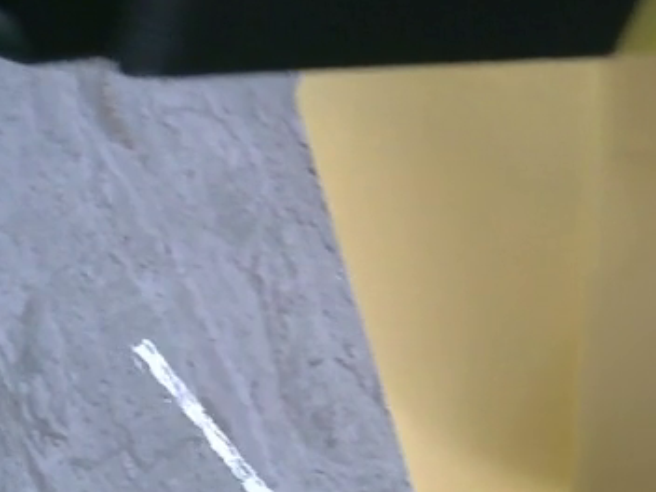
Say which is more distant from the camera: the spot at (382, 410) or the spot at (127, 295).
The spot at (127, 295)
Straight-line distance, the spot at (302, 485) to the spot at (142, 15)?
Around 11.3 cm
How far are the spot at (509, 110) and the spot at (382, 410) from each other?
Around 5.6 cm
